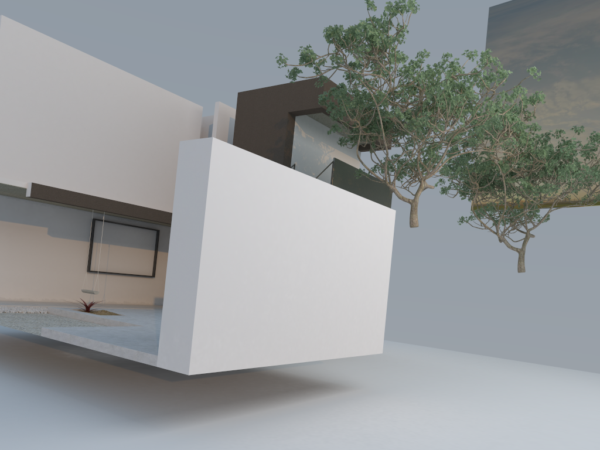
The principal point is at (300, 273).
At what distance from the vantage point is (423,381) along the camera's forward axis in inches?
396

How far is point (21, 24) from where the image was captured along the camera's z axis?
10.8 metres

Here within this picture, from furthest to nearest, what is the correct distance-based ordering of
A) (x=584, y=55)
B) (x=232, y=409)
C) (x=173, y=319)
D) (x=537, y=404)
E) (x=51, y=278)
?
(x=584, y=55) > (x=51, y=278) > (x=537, y=404) > (x=232, y=409) > (x=173, y=319)

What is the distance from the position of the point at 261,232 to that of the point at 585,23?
1978cm

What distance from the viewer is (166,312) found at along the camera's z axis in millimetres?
5324

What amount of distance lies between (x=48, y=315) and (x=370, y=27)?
24.0 feet

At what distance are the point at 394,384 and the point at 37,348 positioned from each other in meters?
6.56

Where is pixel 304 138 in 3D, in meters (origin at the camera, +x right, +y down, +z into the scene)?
(0.13, -3.45, 13.17)

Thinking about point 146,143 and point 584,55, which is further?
point 584,55

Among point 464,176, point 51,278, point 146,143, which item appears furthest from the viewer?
point 464,176

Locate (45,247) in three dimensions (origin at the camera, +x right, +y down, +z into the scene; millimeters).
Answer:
(-5679, -588, 11540)

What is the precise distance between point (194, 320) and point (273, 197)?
1751 millimetres

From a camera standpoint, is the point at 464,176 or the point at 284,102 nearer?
the point at 284,102

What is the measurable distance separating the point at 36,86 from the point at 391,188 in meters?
7.90

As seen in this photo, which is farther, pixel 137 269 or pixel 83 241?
pixel 137 269

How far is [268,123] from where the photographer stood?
12894 mm

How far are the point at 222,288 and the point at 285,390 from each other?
307 centimetres

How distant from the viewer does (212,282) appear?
5.24m

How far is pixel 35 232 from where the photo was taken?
446 inches

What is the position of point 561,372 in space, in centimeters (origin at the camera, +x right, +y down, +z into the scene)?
(683, 259, 1351)

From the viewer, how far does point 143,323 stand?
27.8 ft

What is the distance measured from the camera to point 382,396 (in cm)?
817

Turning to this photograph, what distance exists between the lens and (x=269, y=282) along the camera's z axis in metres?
5.98
